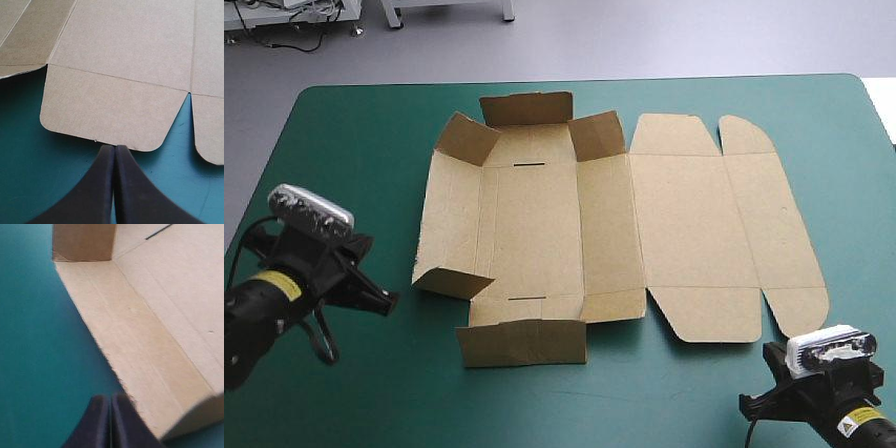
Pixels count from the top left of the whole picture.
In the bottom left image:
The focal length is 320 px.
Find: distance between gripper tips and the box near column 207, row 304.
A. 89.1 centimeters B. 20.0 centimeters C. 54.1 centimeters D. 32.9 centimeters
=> D. 32.9 centimeters
